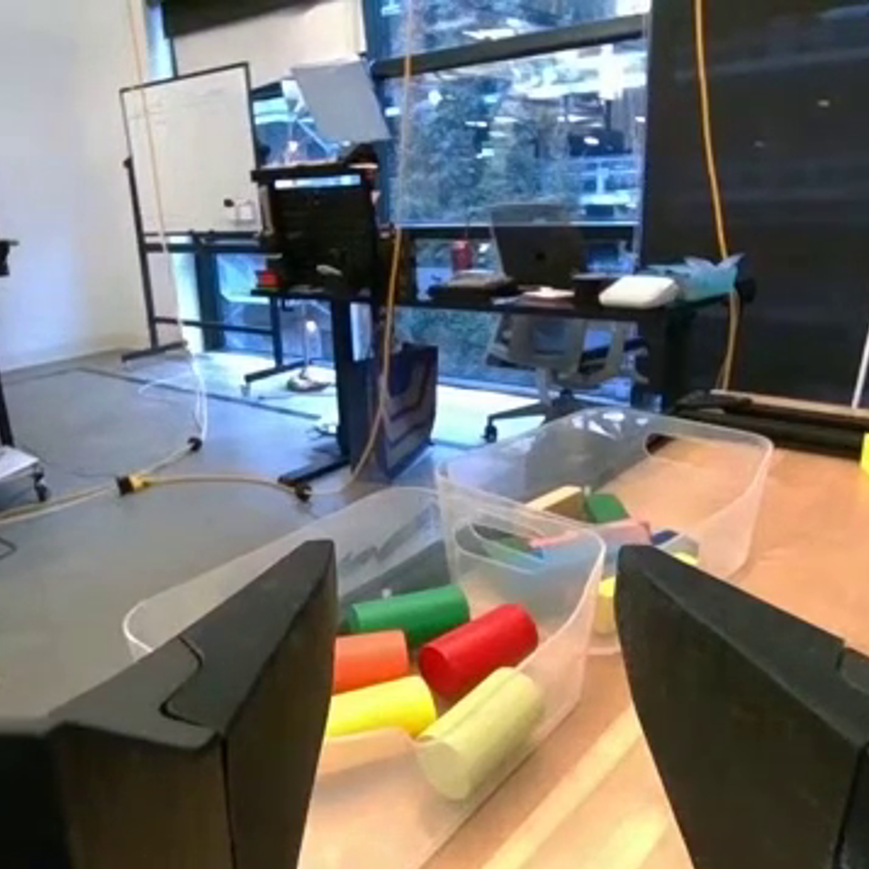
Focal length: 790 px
- fingertip line-up move for the orange cylinder @ (371, 656): Left 1.8 centimeters / down 16.8 centimeters
- distance camera to the orange cylinder @ (371, 656): 37.8 centimeters
- end effector tip to the green cylinder @ (424, 612) distance: 30.9 centimeters
